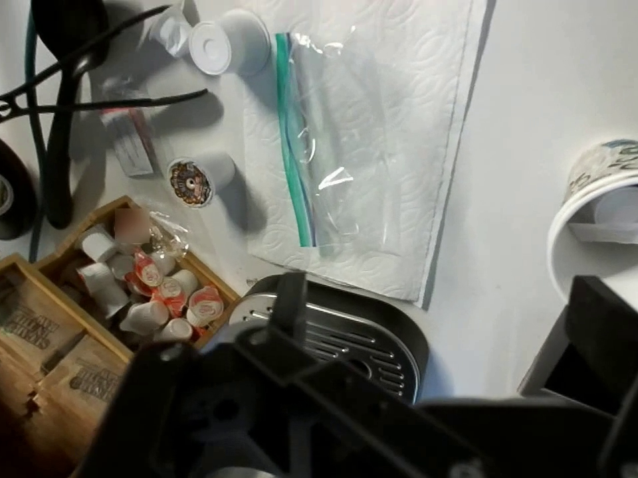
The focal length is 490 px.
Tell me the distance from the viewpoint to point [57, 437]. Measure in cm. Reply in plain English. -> Depth: 42.6 cm.
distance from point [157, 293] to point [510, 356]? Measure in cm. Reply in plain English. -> About 35.7 cm.
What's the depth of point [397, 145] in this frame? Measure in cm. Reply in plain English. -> Close to 38.4 cm.
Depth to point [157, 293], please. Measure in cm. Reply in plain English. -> I'd estimate 52.3 cm.
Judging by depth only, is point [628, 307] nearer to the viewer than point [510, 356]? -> Yes
